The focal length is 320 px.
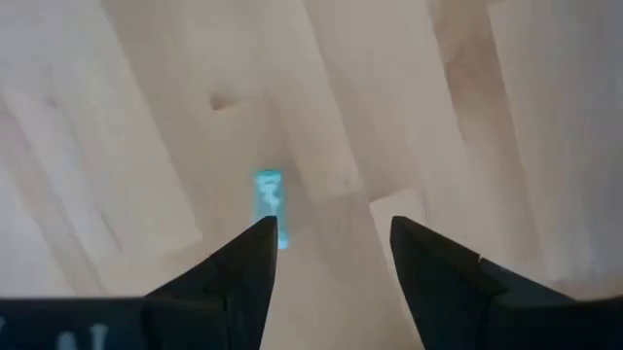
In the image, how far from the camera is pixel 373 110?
256 mm

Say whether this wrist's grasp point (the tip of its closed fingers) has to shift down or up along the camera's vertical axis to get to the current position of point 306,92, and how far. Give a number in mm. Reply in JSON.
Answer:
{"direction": "up", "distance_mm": 83}

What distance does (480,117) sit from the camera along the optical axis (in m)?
0.262

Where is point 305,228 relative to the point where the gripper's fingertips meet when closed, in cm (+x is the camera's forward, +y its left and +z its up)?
(16.1, 1.7, -2.9)

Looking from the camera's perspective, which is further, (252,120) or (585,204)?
(585,204)

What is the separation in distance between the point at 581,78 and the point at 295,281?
0.980 ft

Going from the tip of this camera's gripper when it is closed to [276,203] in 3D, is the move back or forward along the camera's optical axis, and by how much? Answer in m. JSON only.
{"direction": "forward", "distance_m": 0.152}

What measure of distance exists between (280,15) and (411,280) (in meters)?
0.217

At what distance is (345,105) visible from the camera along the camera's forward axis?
0.832 feet

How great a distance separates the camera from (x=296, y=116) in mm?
253

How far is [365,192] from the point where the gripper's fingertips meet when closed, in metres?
0.163

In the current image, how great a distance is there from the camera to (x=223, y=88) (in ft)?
0.805

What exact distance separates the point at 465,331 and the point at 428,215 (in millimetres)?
217

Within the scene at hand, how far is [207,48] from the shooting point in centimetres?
23.9

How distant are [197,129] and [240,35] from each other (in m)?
0.080

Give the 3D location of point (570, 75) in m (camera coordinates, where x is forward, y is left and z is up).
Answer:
(0.260, -0.216, 0.083)

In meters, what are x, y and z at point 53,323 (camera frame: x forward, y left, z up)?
(0.034, 0.029, -0.017)

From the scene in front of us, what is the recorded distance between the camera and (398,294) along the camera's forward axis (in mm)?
287

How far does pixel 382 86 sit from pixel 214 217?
0.175m

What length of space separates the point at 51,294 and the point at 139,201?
0.379 ft

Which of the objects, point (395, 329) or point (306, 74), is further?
point (395, 329)

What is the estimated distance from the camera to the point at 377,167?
0.868 ft

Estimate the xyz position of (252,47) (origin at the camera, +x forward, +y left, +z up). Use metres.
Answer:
(0.241, 0.046, 0.098)

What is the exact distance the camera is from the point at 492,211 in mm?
278

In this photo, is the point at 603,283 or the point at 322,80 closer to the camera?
the point at 322,80
